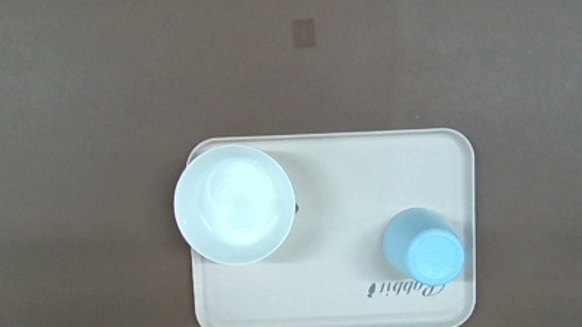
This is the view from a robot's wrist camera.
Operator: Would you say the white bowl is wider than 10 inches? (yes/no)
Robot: no
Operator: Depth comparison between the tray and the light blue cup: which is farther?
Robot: the tray
